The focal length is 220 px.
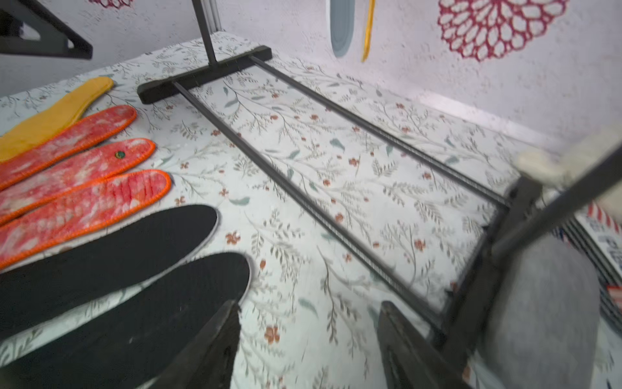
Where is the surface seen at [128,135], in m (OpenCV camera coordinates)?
(-0.302, -0.086, 0.364)

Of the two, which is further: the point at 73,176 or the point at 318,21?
the point at 318,21

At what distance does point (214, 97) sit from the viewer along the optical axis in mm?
449

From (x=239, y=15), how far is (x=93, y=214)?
2.185 feet

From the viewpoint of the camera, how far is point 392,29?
45.2 centimetres

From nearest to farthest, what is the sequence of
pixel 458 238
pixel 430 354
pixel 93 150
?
pixel 430 354, pixel 458 238, pixel 93 150

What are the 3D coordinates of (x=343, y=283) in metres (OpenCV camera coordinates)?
(0.036, 0.090, 0.226)

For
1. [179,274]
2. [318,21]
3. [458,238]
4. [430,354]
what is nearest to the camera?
[430,354]

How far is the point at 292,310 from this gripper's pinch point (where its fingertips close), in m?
0.129

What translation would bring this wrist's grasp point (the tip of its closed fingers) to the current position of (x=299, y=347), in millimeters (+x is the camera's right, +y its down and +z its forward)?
(-9, 78, 96)

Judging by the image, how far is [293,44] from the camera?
609 millimetres

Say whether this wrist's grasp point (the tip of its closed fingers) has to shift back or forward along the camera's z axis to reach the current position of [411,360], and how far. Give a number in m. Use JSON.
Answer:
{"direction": "back", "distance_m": 0.027}

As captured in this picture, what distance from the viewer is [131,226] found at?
0.836 feet

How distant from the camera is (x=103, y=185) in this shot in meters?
0.286

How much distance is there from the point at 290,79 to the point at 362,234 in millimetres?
375

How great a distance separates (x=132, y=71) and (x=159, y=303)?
1.780 ft

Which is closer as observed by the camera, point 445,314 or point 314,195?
point 445,314

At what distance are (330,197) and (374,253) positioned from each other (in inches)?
3.41

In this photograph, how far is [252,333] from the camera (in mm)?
198

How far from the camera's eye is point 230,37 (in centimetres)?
66.3

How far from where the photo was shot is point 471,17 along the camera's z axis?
374mm

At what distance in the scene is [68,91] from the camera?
17.54 inches

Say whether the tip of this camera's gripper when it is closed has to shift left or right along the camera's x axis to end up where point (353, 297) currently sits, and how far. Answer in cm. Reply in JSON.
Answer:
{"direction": "right", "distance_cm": 4.5}

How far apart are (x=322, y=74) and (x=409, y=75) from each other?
0.646ft

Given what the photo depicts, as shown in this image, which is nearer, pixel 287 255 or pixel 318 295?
pixel 318 295

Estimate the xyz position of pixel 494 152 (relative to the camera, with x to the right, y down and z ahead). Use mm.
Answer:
(310, -59, 362)

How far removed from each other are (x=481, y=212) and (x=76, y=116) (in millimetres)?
660
